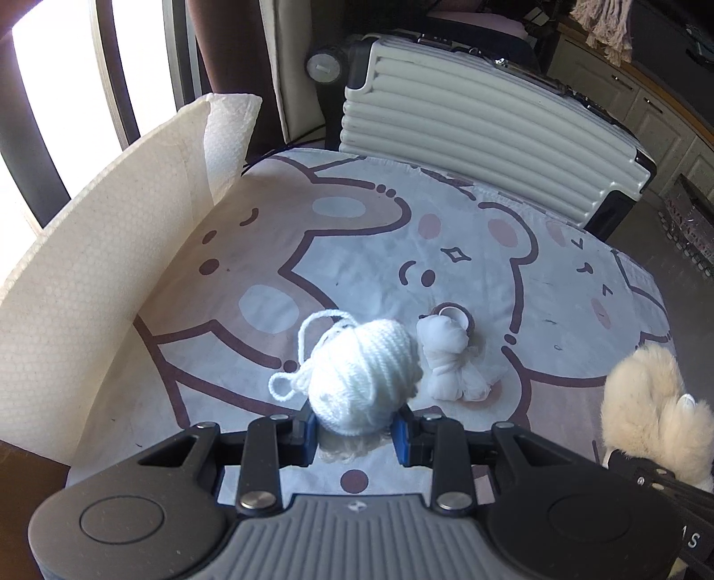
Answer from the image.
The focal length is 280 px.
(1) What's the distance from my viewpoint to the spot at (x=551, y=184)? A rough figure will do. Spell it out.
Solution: Three hundred fifty-two millimetres.
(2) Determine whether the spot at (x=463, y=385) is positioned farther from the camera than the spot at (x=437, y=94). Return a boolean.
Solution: False
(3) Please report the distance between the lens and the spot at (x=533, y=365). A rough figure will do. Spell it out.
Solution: Two hundred seventy-six millimetres.
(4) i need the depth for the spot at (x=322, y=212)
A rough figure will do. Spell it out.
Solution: Three hundred forty-nine millimetres.
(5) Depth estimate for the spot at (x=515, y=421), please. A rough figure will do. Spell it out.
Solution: Two hundred forty-five millimetres.
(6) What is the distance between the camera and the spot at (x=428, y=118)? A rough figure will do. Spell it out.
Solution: Three hundred fifty-four millimetres.
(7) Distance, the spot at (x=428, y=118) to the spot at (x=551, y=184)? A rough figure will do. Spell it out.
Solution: Two hundred four millimetres.
